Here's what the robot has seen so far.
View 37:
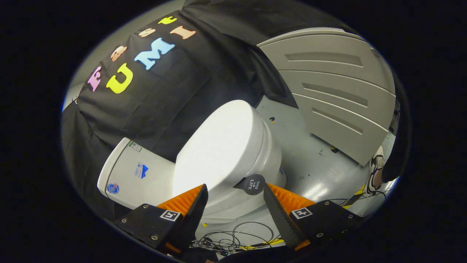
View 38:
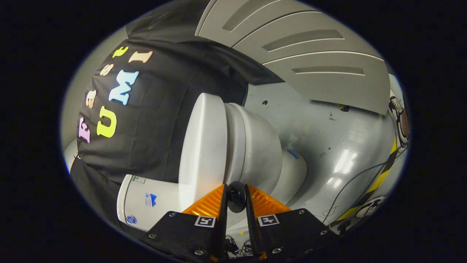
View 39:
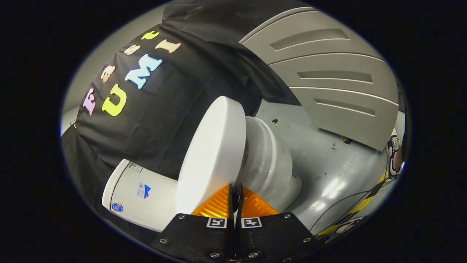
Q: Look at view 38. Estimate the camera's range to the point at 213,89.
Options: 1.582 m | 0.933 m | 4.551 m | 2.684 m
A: 0.933 m
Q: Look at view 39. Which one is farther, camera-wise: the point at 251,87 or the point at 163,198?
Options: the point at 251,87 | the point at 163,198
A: the point at 251,87
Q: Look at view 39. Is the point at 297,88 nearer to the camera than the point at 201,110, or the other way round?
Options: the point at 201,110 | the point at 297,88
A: the point at 297,88
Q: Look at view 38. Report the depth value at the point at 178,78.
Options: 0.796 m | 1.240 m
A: 0.796 m
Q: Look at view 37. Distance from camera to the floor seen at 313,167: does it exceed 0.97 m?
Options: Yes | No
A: No
